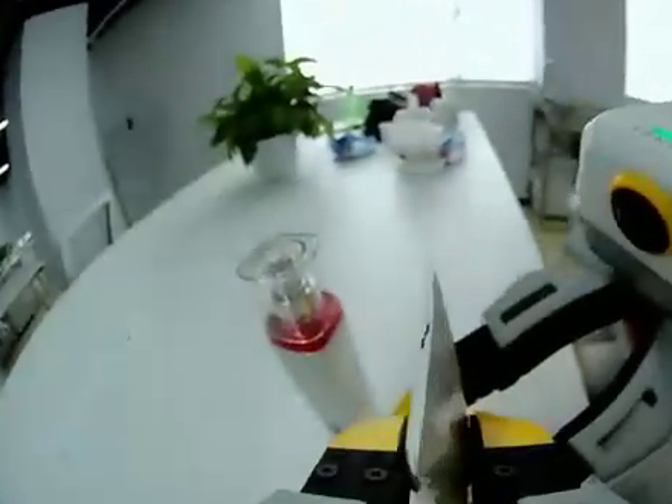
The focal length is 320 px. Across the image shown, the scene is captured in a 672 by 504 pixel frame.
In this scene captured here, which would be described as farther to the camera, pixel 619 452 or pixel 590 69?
pixel 590 69

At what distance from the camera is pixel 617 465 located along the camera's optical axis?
54 millimetres

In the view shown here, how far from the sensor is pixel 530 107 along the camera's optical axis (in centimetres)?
172.7

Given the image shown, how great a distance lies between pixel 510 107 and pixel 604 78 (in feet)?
2.37

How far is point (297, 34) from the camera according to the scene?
1.94 meters

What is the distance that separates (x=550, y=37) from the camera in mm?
1384

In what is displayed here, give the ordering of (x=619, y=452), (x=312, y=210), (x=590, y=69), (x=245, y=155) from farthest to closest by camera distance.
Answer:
(x=590, y=69) > (x=245, y=155) > (x=312, y=210) > (x=619, y=452)

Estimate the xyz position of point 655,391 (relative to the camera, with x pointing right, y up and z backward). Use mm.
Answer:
(96, -44, -56)

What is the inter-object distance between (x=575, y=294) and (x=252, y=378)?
0.989 ft

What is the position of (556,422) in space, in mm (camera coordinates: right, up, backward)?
(162, -133, -180)

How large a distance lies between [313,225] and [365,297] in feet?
0.80

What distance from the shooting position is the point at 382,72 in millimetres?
1968

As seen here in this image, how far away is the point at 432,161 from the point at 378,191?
0.484ft

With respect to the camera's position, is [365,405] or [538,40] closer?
[365,405]

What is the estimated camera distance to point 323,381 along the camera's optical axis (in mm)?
167

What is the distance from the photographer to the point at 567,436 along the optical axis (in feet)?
0.25

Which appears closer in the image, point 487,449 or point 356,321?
point 487,449

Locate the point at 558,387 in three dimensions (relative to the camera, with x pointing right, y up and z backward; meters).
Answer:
(0.179, -0.114, -0.205)

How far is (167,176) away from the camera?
107.06 inches

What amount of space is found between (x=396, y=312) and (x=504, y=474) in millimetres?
287

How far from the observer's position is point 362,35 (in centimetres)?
185.7

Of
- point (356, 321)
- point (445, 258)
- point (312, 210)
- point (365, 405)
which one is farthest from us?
point (312, 210)

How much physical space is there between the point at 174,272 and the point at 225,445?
40.8cm
